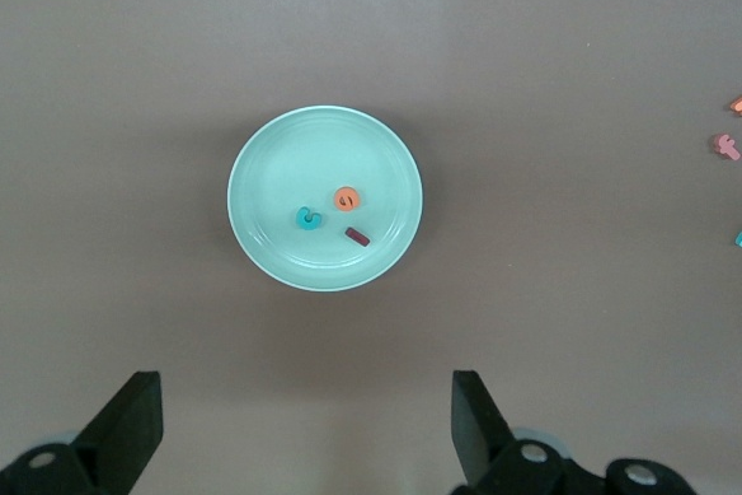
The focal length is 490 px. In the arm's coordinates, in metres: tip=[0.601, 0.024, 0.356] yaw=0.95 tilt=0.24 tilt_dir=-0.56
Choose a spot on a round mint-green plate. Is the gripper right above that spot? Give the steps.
Round mint-green plate: pixel (311, 152)
Where the gripper would land: (322, 144)
Gap right in the image ≈ -0.011 m
Gap up in the image ≈ -0.008 m
Image right, in the arm's axes = (cos(yaw), sin(yaw)) = (cos(0.95), sin(0.95)) = (0.582, 0.813)
Image up, in the arm's axes = (-sin(yaw), cos(yaw)) = (-0.813, 0.582)
Move = gap right * image right + gap up * image up = -0.011 * (0.582, 0.813) + (-0.008) * (-0.813, 0.582) = (0.000, -0.014) m
New position = tip + move = (0.601, 0.024) + (0.000, -0.014) = (0.601, 0.010) m
Length of the move = sqrt(0.000^2 + (-0.014)^2) = 0.014 m
Lined up (within 0.02 m)? 0.014 < 0.02, so yes
